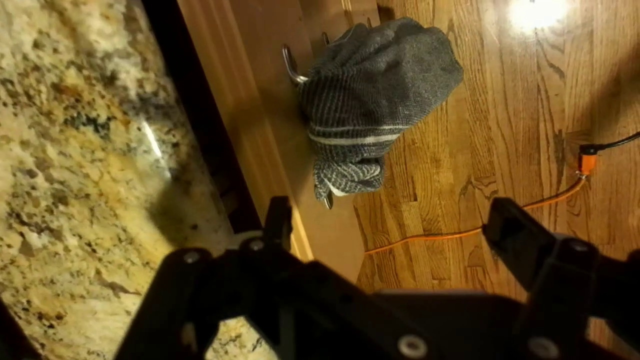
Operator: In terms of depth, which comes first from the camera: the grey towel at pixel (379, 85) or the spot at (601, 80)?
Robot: grey towel at pixel (379, 85)
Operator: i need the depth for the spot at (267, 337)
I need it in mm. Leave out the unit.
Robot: 109
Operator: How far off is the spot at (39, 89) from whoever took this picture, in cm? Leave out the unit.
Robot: 17.2
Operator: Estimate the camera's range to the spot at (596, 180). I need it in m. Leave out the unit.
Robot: 0.973
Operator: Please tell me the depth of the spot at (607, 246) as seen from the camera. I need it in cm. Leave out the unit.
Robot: 103.8
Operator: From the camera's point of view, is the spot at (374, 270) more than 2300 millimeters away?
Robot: Nope
